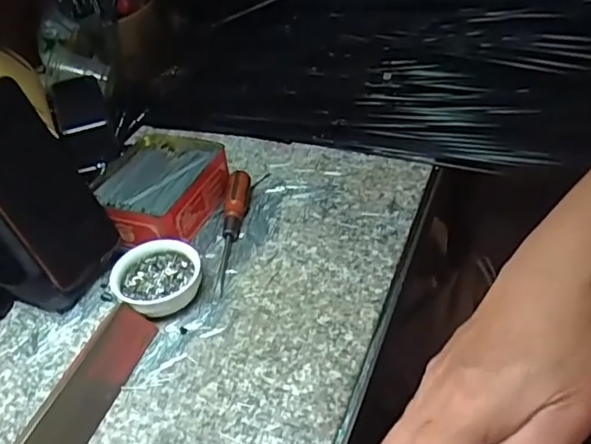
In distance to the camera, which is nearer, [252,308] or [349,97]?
[252,308]

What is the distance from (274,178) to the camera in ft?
1.973

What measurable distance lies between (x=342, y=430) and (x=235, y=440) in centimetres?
6.9

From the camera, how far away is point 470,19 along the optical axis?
645mm

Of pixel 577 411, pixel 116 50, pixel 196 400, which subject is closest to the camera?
pixel 577 411

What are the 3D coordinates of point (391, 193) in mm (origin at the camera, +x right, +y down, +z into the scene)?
(89, -27, 561)

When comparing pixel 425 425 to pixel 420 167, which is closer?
pixel 425 425

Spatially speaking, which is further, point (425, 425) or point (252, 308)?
point (252, 308)

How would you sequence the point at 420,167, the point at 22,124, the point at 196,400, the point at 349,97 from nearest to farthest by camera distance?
1. the point at 196,400
2. the point at 22,124
3. the point at 420,167
4. the point at 349,97

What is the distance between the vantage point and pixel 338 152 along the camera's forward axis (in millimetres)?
628

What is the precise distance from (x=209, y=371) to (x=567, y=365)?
23.7 cm

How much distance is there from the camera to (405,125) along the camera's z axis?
63.2 cm

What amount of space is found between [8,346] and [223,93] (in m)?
0.402

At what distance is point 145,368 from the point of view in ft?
1.379

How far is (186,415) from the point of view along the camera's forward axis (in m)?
0.387

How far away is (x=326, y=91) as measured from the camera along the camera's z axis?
2.206ft

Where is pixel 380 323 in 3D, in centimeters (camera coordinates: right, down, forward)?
(6.3, 7.6, 44.4)

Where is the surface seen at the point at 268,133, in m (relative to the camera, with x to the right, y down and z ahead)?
(-0.032, -0.104, 0.684)

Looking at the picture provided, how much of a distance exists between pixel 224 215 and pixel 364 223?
130 millimetres

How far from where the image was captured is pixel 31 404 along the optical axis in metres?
0.402

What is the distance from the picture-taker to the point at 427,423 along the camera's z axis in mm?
286

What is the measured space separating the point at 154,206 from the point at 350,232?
0.584 feet

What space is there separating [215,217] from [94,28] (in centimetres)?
37.7
